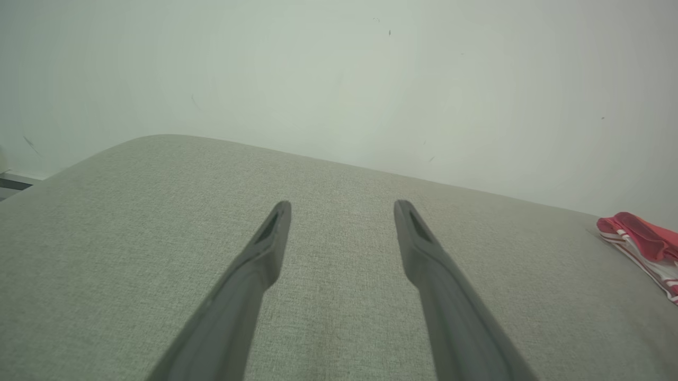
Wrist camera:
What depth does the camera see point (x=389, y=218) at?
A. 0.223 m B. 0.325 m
B
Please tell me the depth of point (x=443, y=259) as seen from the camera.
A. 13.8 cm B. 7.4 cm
B
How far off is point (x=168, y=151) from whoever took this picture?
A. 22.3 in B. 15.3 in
B
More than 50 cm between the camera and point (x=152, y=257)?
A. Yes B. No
B
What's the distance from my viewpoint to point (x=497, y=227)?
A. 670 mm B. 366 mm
B
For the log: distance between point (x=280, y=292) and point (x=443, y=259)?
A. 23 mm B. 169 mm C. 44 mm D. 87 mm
B
